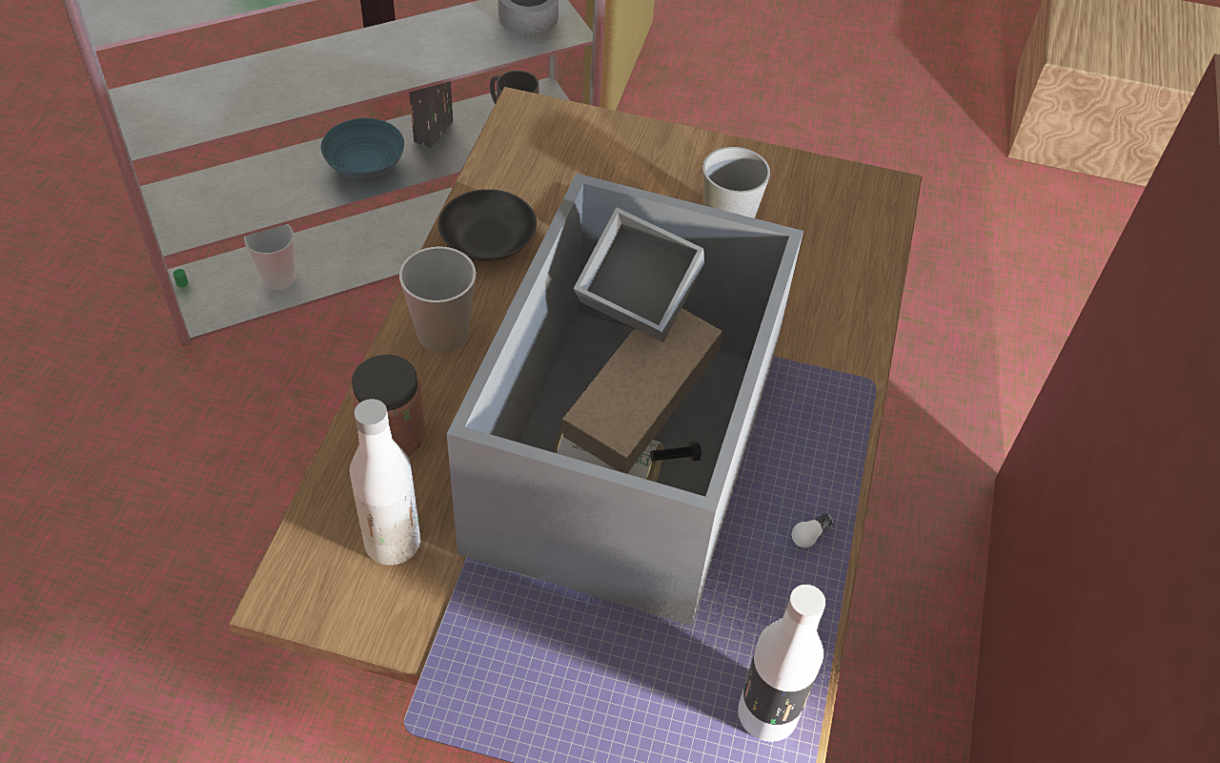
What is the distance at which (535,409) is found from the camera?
146.2 cm

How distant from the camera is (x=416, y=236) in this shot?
99.46 inches

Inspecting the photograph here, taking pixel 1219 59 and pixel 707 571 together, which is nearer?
pixel 707 571

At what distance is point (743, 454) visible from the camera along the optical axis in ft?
4.714

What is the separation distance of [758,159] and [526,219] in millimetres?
309

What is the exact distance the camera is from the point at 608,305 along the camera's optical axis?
1.310 meters

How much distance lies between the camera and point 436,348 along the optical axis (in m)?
1.508

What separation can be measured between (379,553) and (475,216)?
0.525 meters

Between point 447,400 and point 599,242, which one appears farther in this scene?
point 447,400

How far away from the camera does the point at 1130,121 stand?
2619 mm

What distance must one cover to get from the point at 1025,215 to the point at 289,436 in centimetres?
158.0

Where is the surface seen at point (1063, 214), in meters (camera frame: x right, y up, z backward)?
(0.965, 0.356, -2.669)

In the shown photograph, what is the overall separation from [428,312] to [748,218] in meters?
0.381

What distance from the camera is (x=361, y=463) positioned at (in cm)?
121.0

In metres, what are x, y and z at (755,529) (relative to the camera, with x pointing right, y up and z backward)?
(0.160, -0.163, -1.378)

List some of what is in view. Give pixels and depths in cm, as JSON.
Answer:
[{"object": "box", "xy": [640, 390], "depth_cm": 133.1}, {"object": "bulb", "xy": [811, 530], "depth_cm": 135.0}]

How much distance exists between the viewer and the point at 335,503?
4.516ft

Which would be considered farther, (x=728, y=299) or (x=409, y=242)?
(x=409, y=242)
